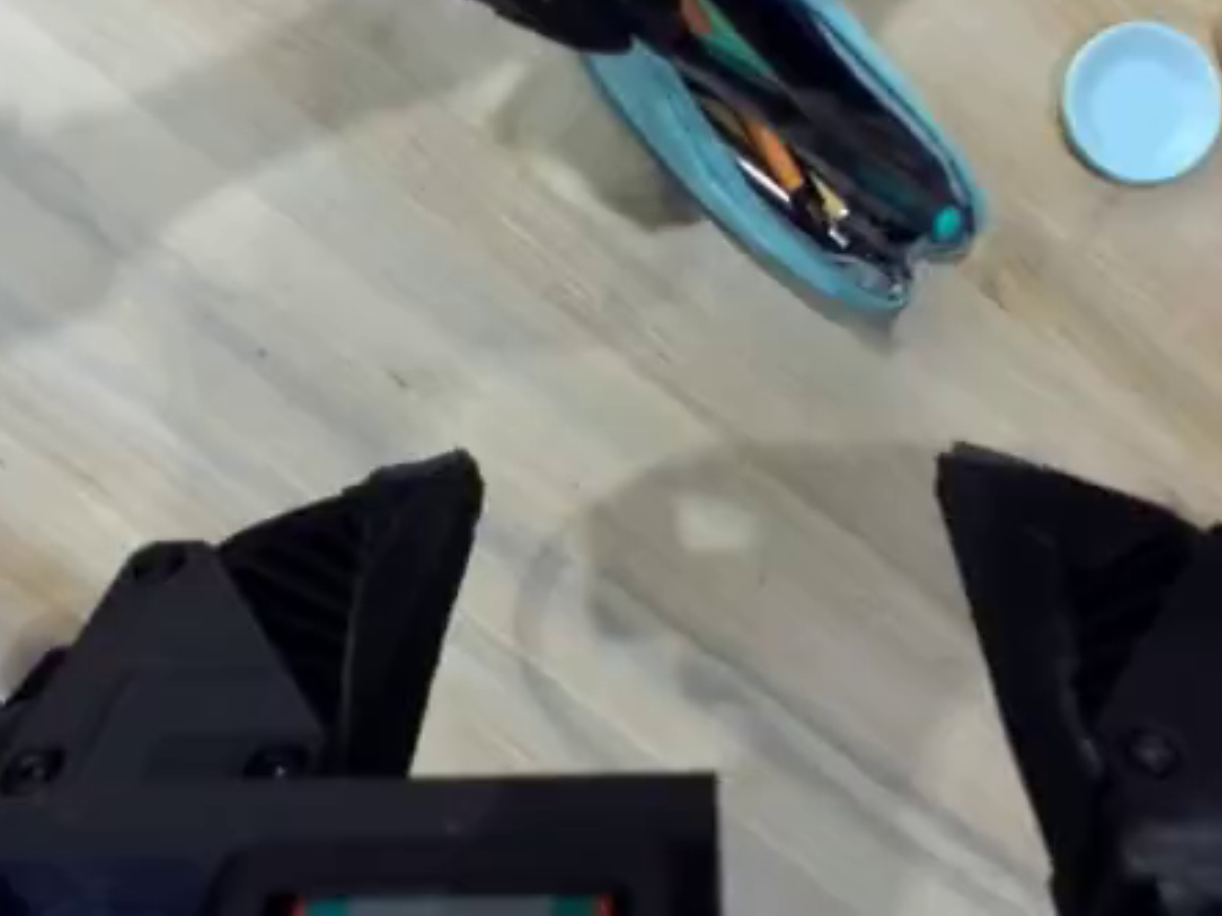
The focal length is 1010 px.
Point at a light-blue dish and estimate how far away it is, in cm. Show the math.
Location: (1140, 84)
Edge pixels: (1143, 23), (1143, 183)
Size in pixels = 183 - 23 = 160 px
True size ≈ 7.9 cm
Depth = focal length × true size / size in pixels = 1010 × 7.9 / 160 = 49.9 cm
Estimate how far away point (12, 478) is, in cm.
48.5
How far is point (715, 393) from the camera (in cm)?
50.0
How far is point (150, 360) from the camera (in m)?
0.488
